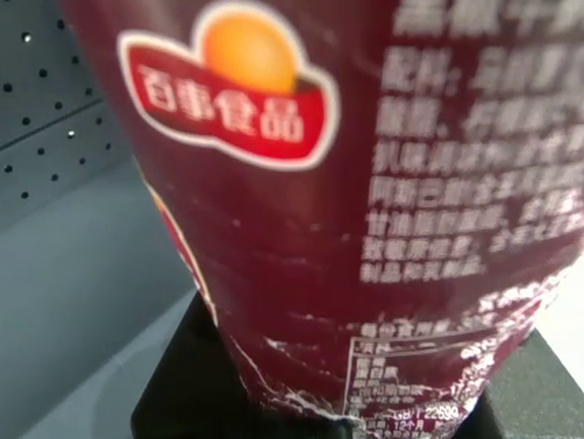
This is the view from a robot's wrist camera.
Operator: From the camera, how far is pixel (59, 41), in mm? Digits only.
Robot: 310
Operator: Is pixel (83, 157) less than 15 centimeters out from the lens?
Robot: No.
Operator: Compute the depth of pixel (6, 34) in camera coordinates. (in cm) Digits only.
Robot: 28.5
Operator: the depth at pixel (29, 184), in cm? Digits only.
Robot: 33.4
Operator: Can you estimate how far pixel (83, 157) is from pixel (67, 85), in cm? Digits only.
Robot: 5.8
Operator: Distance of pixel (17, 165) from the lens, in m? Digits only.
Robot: 0.322
